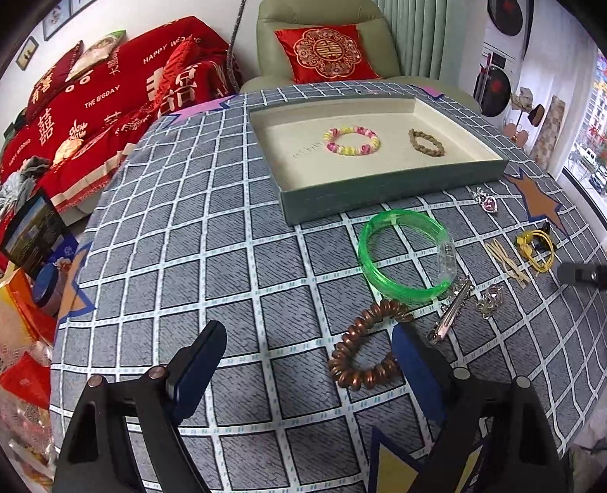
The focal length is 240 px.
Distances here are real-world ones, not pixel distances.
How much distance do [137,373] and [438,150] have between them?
1.229ft

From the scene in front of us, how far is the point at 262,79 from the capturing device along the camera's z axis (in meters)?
0.733

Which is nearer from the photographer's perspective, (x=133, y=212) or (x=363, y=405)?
(x=363, y=405)

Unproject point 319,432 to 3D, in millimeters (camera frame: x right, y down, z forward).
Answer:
(8, 98, 98)

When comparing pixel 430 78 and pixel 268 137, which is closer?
pixel 268 137

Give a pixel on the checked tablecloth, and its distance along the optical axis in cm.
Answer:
(189,246), 18.3 cm

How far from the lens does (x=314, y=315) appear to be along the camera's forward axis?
14.2 centimetres

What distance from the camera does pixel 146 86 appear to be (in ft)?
3.134

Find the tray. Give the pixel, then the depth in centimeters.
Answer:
(391, 190), 18.8 centimeters

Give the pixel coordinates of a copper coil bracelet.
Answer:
(365, 345)

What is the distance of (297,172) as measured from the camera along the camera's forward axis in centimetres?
23.0

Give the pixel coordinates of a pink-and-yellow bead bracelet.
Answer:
[352,140]

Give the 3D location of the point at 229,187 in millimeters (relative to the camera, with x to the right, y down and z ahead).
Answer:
(-74, -59, 228)

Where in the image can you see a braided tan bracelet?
(426, 142)

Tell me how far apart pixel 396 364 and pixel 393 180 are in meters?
0.137

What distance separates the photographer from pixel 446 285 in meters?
0.137

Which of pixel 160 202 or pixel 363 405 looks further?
pixel 160 202

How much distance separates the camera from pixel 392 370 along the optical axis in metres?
0.110

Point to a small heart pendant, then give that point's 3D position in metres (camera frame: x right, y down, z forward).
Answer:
[488,201], at (0.188, -0.049, 0.188)

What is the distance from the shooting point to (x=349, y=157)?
24.2 cm

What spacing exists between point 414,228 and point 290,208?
100 millimetres

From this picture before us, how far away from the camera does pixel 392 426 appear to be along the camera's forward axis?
0.316 feet

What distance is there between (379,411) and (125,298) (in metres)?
0.202
